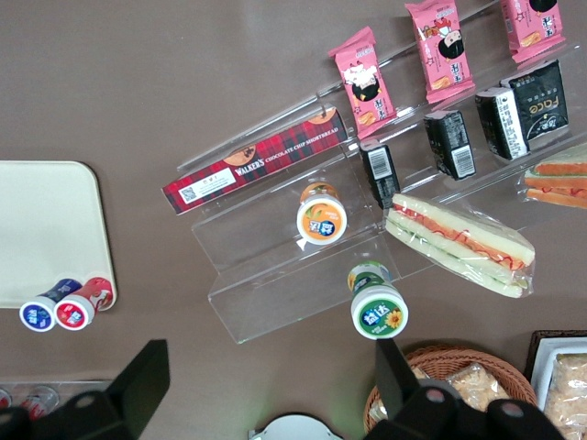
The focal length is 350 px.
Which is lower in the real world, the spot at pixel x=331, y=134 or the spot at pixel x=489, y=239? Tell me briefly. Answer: The spot at pixel x=331, y=134 is lower.
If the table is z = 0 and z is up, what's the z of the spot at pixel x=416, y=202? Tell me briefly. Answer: It's 0.177 m up.
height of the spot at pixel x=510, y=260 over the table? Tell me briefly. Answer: Its height is 0.249 m.
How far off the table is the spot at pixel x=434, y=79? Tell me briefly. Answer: Its height is 0.068 m.
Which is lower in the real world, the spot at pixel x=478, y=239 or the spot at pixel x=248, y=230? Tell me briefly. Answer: The spot at pixel x=248, y=230 is lower.
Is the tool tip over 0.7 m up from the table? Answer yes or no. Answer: No.
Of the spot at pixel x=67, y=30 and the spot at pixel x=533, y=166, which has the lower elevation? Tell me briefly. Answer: The spot at pixel x=67, y=30 is lower.
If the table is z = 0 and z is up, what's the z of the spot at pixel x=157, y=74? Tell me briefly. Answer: Its height is 0.000 m.
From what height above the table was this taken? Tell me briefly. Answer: The camera is at 0.542 m.
